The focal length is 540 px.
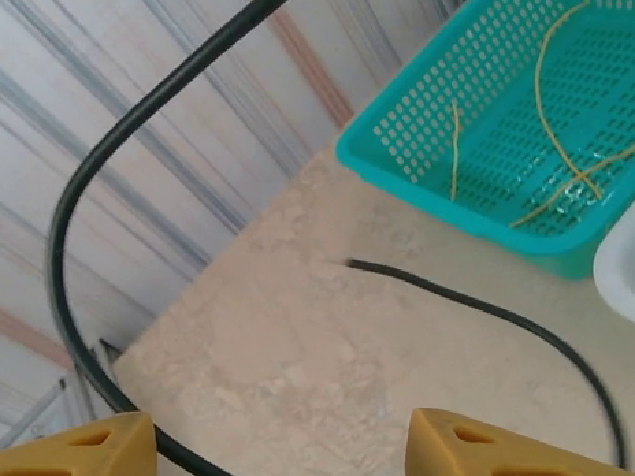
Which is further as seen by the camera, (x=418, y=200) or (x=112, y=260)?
(x=112, y=260)

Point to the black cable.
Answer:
(59,237)

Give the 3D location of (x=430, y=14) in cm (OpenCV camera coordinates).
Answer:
(16.7, -33.4, 81.6)

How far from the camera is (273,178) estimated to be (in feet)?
2.580

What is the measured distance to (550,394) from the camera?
398 mm

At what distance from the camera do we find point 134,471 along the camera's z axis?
0.265ft

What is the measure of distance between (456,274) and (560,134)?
0.169m

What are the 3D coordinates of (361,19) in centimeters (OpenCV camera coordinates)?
(6.1, -30.6, 76.1)

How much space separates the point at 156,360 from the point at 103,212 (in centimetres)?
19.9

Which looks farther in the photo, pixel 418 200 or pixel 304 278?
pixel 304 278

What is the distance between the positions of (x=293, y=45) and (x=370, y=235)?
0.303m

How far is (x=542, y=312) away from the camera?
0.438m

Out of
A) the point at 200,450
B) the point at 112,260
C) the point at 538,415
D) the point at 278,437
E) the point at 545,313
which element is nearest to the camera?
the point at 538,415

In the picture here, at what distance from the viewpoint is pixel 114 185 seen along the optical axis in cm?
66.5

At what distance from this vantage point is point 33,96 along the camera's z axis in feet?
1.888

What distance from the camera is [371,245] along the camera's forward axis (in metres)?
0.575

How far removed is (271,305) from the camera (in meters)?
0.599

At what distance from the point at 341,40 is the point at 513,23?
0.255 m
